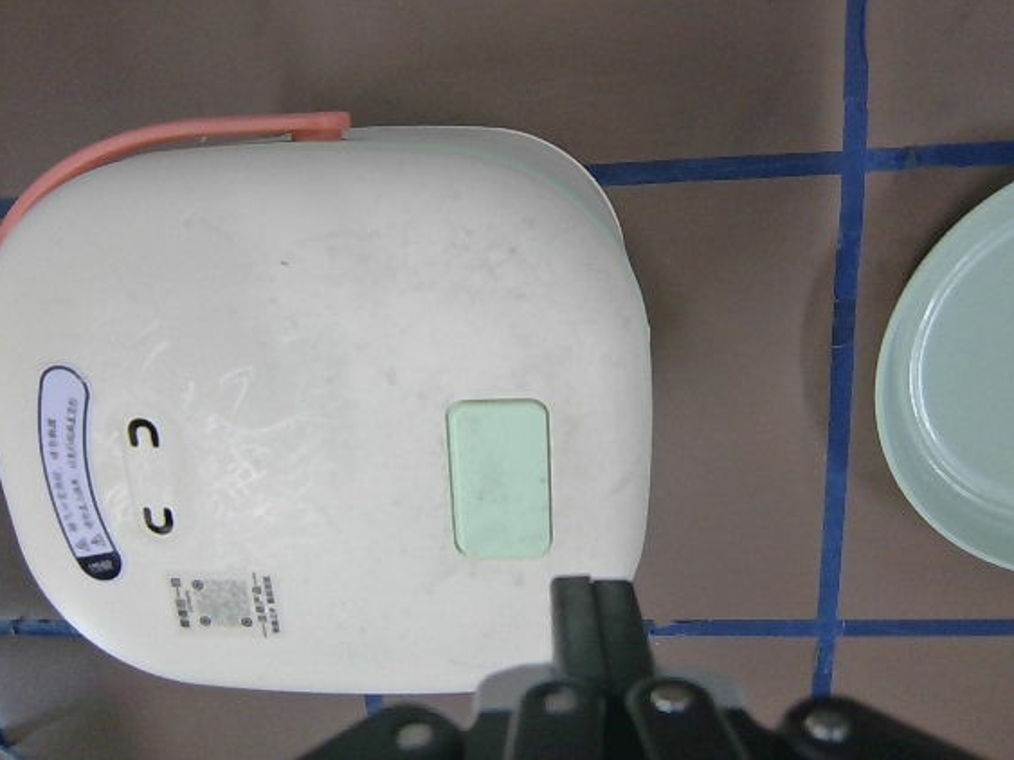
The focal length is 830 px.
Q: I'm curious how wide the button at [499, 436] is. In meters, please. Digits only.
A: 0.025
